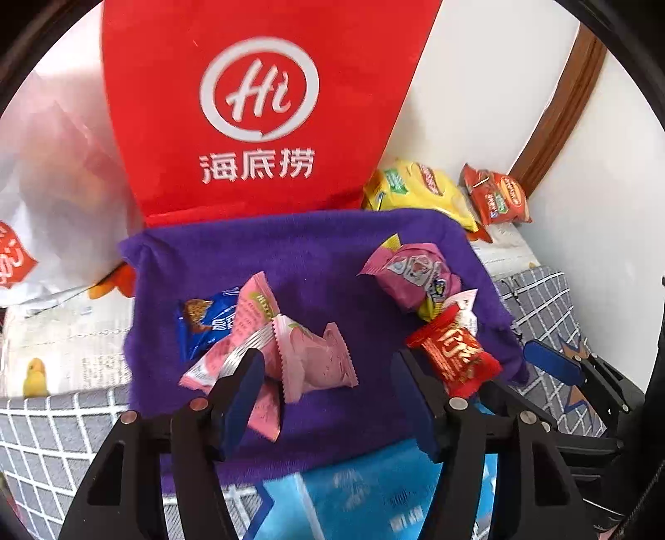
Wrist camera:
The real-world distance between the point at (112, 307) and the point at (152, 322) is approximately 7.8 cm.
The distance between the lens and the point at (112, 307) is 18.4 cm.
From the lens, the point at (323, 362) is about 16.8 cm away.
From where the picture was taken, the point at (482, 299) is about 23.3 cm away.
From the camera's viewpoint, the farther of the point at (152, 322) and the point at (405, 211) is the point at (405, 211).
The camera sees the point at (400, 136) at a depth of 32.3 cm.
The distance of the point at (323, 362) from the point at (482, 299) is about 18.1 cm.
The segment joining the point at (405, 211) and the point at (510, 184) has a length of 34.1 cm.
